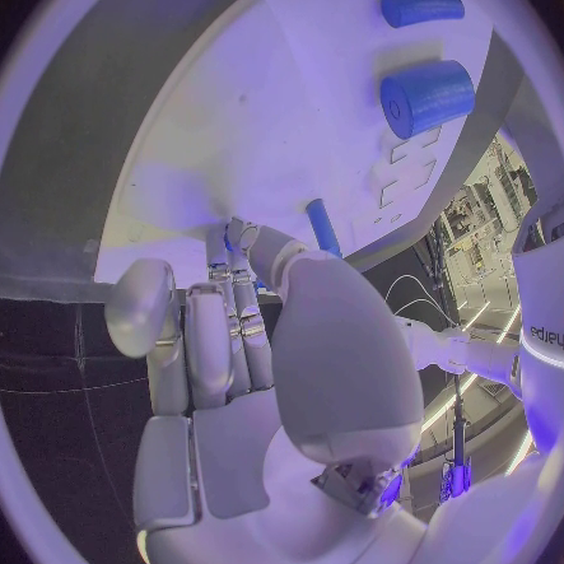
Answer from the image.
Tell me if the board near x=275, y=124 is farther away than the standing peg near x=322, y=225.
no
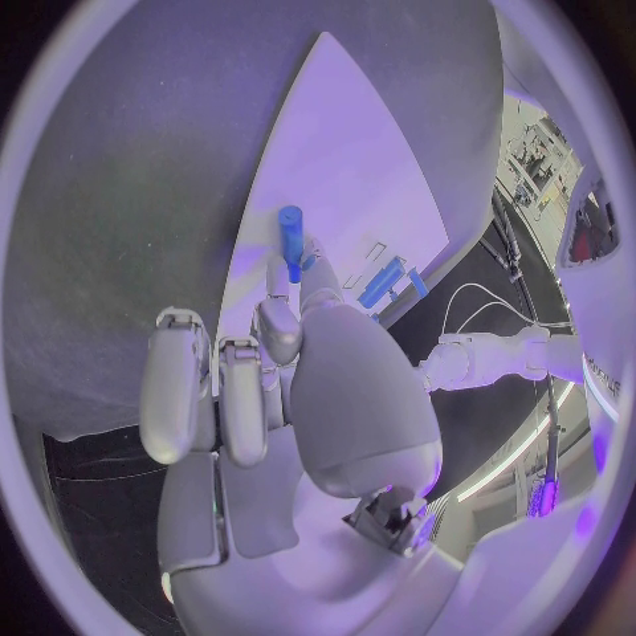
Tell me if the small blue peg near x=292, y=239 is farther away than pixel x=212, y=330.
no
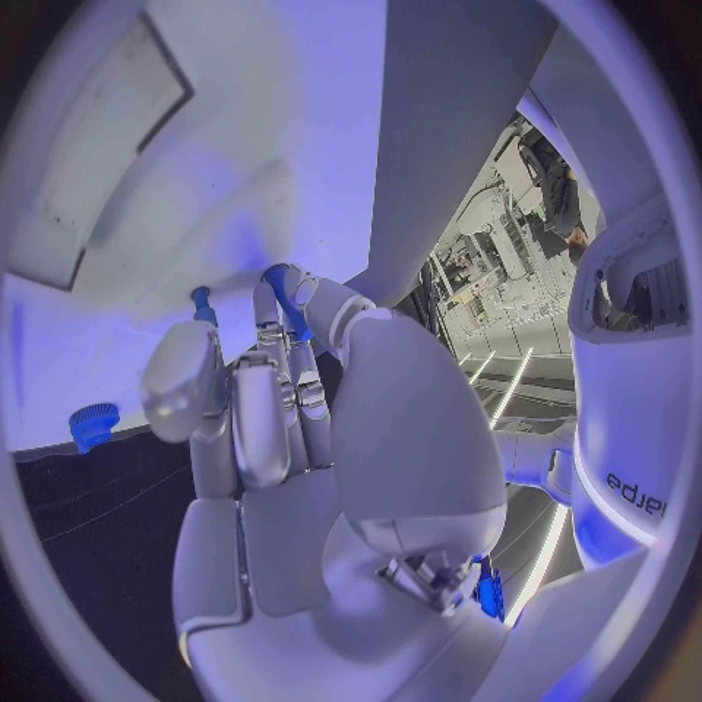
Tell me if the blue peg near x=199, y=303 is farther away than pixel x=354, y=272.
no
